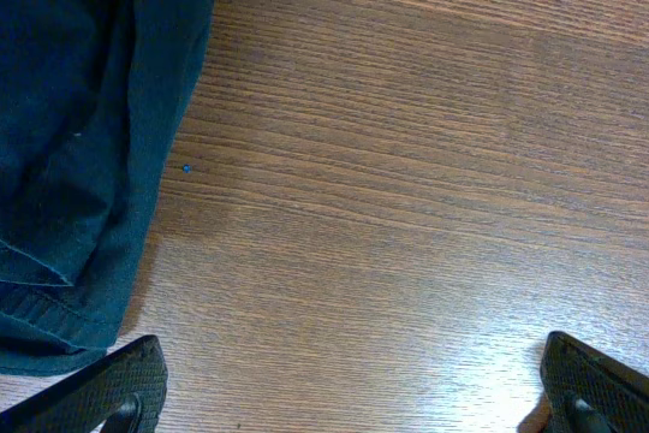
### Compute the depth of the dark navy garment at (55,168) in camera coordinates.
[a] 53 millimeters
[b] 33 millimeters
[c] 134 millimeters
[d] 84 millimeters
c

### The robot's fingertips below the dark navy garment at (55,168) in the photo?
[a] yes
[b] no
a

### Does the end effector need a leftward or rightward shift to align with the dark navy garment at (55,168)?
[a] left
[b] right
a

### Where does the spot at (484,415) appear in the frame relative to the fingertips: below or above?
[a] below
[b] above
a

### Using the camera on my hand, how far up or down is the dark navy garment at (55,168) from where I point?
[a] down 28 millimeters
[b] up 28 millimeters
b

